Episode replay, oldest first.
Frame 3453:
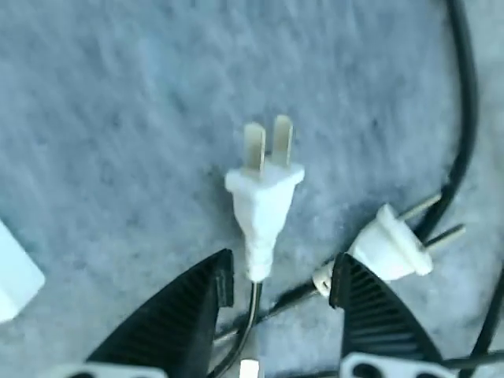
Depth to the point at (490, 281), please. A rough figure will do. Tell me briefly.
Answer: Approximately 127 millimeters.
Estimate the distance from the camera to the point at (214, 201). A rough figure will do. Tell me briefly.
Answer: The point at (214, 201) sits about 112 millimeters away.
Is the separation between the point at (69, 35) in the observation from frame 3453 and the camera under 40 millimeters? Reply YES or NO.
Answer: NO
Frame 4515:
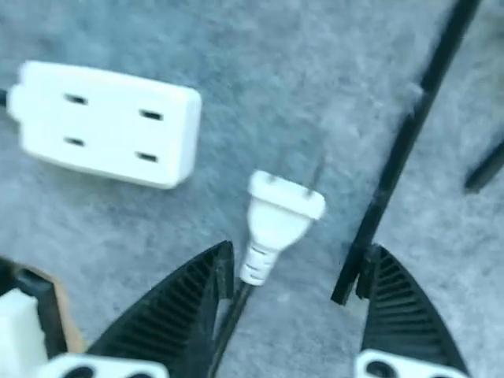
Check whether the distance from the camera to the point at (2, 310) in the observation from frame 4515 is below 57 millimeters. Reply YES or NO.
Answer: NO
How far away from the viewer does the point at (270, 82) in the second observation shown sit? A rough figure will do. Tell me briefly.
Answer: I'd say 110 millimeters.
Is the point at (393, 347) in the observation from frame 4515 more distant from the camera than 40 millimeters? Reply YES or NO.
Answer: YES
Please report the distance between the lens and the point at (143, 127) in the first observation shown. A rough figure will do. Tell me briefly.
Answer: It's about 102 millimeters away.
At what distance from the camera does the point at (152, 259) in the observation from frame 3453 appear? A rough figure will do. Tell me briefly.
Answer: It's roughly 122 millimeters from the lens.
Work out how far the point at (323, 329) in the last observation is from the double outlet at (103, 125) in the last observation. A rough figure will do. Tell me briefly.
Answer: 102 millimeters
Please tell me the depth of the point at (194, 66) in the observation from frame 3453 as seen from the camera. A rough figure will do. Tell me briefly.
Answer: Its depth is about 95 millimeters.
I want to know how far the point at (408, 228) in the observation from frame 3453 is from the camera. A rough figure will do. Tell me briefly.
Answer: It's roughly 115 millimeters from the lens.
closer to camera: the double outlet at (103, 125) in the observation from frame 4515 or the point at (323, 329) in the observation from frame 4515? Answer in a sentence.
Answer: It's the double outlet at (103, 125) in the observation from frame 4515.
